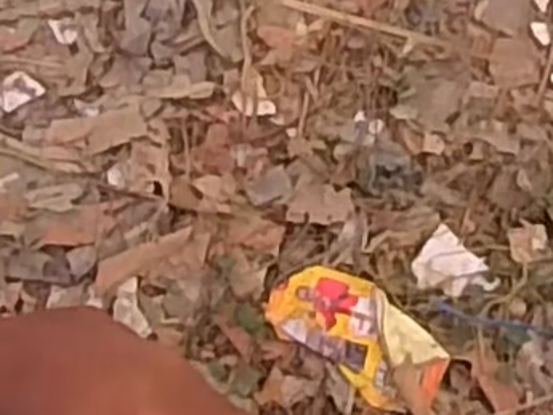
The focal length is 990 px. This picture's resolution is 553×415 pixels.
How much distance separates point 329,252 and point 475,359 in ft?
0.594

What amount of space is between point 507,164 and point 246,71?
0.989ft

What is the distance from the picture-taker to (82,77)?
1.112m

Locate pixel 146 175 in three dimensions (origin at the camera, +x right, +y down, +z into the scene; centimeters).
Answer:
(-13.8, -3.4, 104.9)

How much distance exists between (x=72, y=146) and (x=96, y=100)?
2.58 inches

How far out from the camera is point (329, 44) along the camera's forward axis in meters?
1.134

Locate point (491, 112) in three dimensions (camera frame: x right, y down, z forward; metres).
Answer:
(0.234, -0.103, 1.104)

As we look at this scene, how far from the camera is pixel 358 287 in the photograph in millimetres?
994

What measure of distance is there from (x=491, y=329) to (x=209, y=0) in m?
0.491

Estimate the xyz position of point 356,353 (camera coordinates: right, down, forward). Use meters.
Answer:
(0.078, 0.142, 0.972)

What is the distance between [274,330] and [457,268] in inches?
7.71

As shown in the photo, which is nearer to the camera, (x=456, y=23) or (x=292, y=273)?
(x=292, y=273)

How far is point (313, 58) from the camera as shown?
1.126 meters

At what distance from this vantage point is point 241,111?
1093 millimetres

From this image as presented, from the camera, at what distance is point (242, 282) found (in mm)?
1009

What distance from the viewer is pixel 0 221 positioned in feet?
3.368

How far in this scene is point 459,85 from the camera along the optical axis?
1118mm

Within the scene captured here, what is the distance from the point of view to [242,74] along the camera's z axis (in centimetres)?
111.4

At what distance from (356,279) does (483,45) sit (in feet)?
1.073

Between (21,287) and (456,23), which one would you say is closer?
(21,287)
